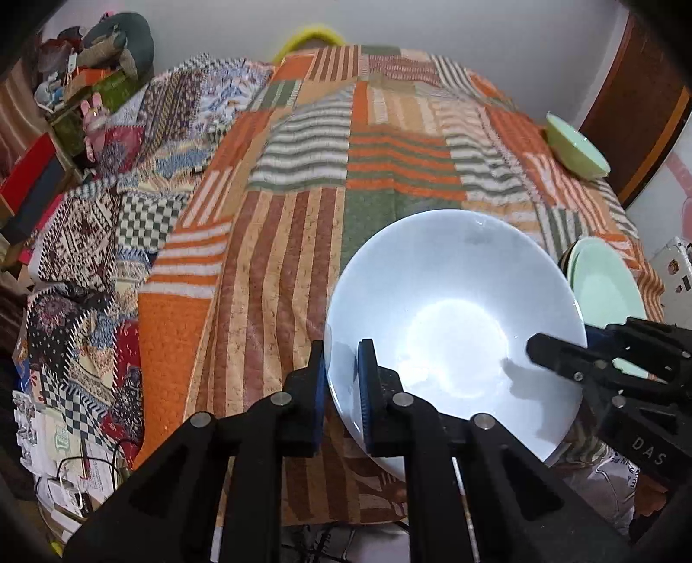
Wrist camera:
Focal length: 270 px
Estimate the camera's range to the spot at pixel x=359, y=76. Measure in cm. 45.6
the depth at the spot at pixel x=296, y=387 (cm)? 8.6
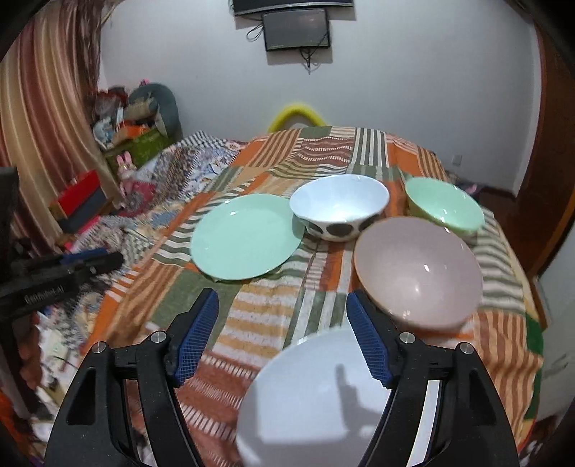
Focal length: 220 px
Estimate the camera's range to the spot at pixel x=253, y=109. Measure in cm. 135.2
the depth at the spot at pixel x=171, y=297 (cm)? 28.5
